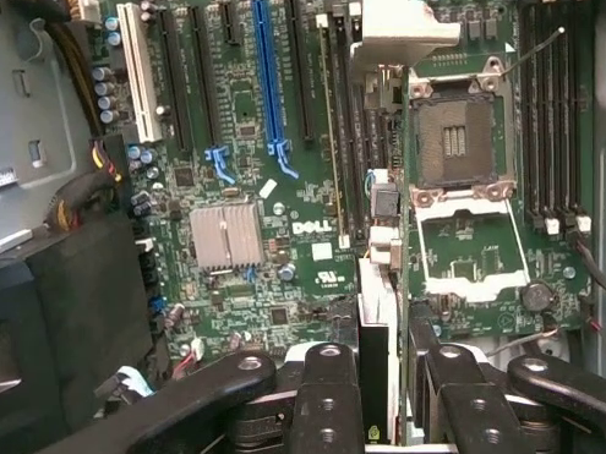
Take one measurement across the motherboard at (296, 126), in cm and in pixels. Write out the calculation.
Actual span ≈ 30.5 cm
Edge pixels: (127, 143), (590, 97)
Span in pixels = √((590 - 127)² + (143 - 97)²) = 465 px
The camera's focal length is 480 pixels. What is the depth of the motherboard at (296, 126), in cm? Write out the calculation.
Distance = focal length × actual span / span in pixels = 480 × 30.5 / 465 = 31.5 cm
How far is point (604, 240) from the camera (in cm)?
31.9
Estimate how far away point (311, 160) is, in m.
0.321
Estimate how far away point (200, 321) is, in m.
0.345
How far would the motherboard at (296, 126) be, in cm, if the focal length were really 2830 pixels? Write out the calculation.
Distance = focal length × actual span / span in pixels = 2830 × 30.5 / 465 = 185.6 cm
